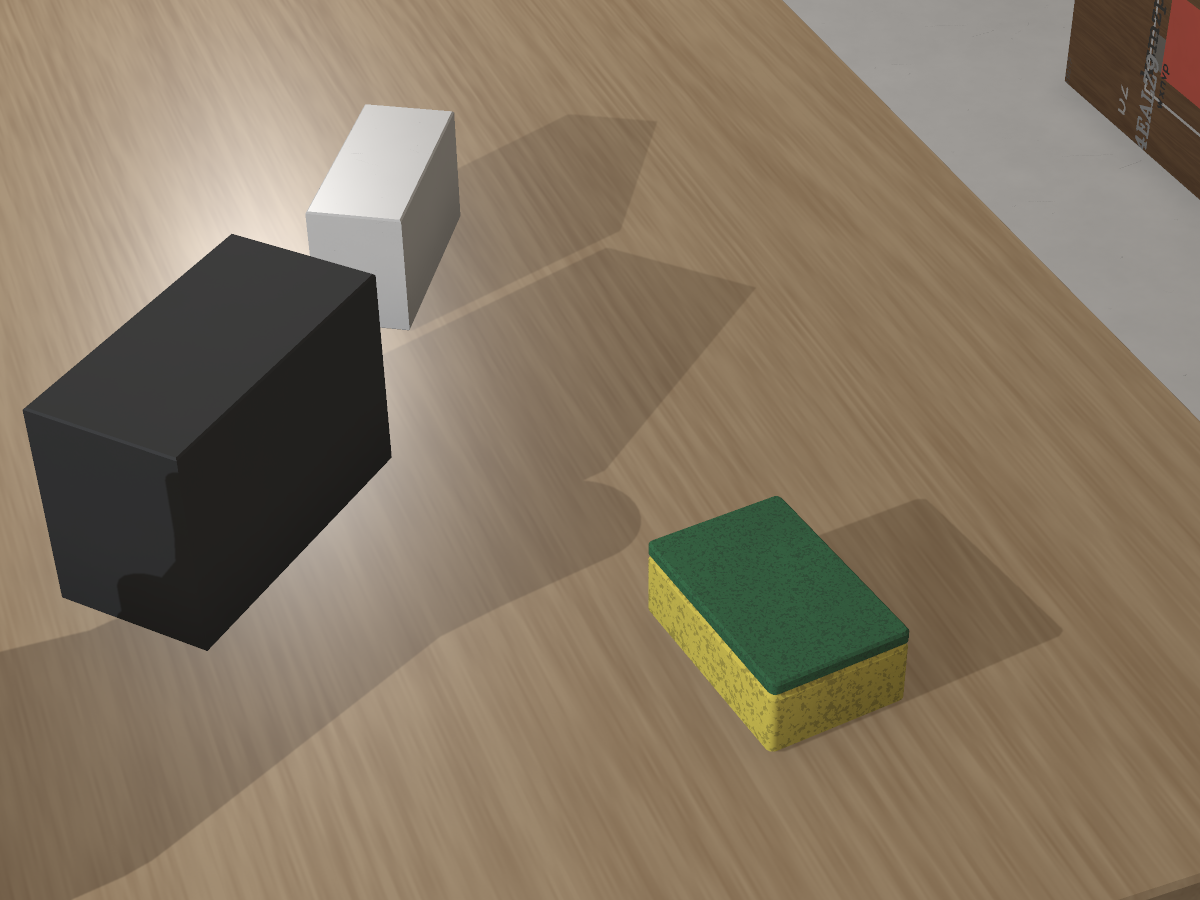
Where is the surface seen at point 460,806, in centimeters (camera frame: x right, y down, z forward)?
(-4.8, 12.2, 77.9)

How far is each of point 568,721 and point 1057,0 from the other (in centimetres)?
217.4

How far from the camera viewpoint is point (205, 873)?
756 millimetres

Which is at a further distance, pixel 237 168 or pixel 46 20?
pixel 46 20

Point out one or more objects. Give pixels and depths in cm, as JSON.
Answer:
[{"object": "sponge", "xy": [777, 622], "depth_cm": 79.9}]

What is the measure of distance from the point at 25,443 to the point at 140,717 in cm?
17.8

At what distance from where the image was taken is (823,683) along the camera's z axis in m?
0.786

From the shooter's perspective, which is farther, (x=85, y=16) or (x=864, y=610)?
(x=85, y=16)

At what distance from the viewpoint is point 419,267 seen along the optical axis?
3.311ft

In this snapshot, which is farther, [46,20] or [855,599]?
[46,20]

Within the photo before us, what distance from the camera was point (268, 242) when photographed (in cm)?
106.3

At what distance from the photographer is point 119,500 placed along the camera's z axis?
814 millimetres

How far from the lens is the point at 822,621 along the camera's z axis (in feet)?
2.622

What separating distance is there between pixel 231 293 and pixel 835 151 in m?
0.372

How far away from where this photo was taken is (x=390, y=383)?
97.3 centimetres

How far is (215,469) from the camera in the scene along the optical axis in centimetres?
81.1

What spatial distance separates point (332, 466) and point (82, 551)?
103mm

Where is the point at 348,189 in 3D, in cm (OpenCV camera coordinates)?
(-10.9, -11.3, 99.0)
